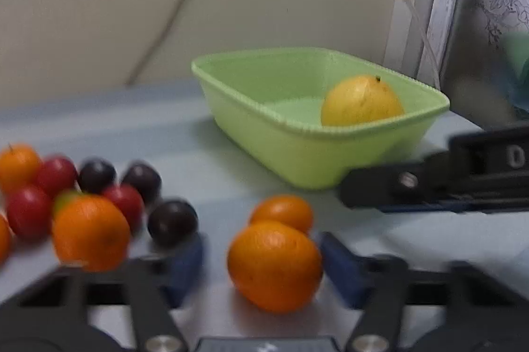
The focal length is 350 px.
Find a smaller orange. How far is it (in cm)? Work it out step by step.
Location: (282, 212)
Edges: (256, 206), (313, 218)
Size in the image = sqrt((313 - 256)**2 + (218 - 206)**2) = 58 px
Physical size ~ 2.9 cm
Distance = focal length * physical size / size in the image = 350 * 2.9 / 58 = 17.5 cm
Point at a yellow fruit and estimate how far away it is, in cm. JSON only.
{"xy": [362, 102], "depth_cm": 23.6}
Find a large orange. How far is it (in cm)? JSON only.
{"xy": [275, 266], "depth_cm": 13.0}
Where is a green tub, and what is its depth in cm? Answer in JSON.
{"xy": [282, 156], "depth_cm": 21.9}
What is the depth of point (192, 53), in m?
0.417
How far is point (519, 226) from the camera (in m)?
0.207
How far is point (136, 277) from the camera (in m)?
0.088
